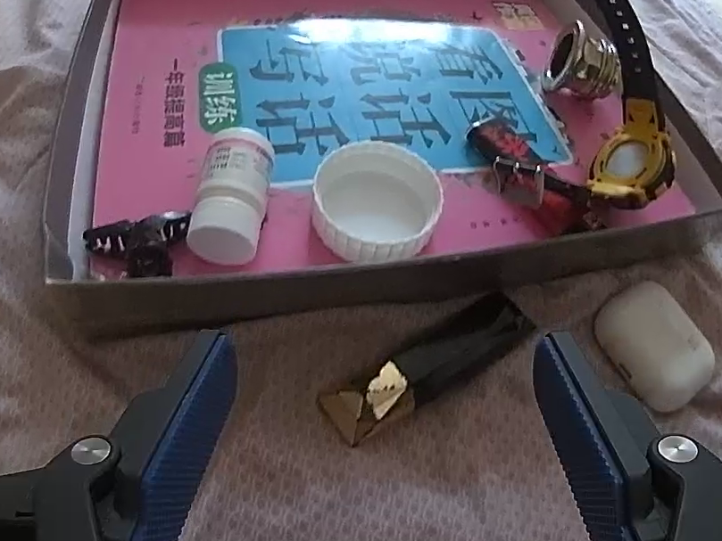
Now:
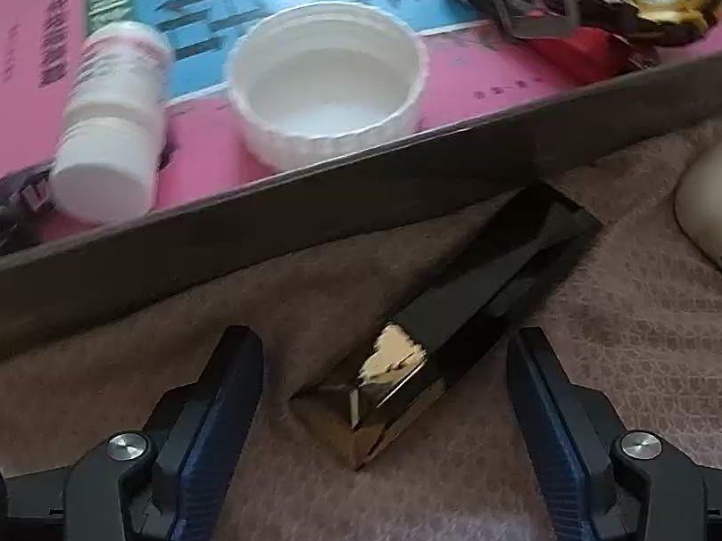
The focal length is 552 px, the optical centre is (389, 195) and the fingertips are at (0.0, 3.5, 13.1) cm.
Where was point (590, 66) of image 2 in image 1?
[553, 218]
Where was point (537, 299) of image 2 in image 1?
[482, 365]
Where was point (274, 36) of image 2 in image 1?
[345, 158]
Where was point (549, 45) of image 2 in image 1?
[523, 206]
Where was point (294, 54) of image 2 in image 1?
[355, 171]
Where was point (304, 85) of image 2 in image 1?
[359, 195]
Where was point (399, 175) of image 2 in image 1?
[411, 274]
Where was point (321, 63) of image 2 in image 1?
[373, 181]
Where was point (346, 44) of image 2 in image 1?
[392, 172]
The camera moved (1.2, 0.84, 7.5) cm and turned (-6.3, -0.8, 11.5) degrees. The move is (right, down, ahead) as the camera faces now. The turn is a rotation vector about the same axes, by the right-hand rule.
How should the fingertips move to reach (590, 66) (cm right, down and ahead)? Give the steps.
Match in image 1: (553, 218)
Lens distortion: too large to triangulate
Depth ~ 15.4 cm
Right of the camera ~ 6.0 cm
Down from the camera ~ -3.9 cm
Offset = (right, down, depth) - fingertips = (6.0, -3.9, 15.4) - (0.0, 3.5, 13.1) = (6.0, -7.4, 2.3) cm
If I closed now, would that point be between the fingertips? no
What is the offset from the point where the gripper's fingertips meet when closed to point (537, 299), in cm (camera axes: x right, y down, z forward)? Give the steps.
Match in image 1: (482, 365)
Lens distortion: too large to triangulate
Depth ~ 12.7 cm
Right of the camera = (x - centre x) * depth / focal length = (537 - 389) * 12.7 / 552 = 3.4 cm
Down from the camera = (y - centre y) * depth / focal length = (299 - 195) * 12.7 / 552 = 2.4 cm
Offset = (right, down, depth) - fingertips = (3.4, 2.4, 12.7) - (0.0, 3.5, 13.1) = (3.4, -1.1, -0.4) cm
If I closed now, would that point be between the fingertips? maybe
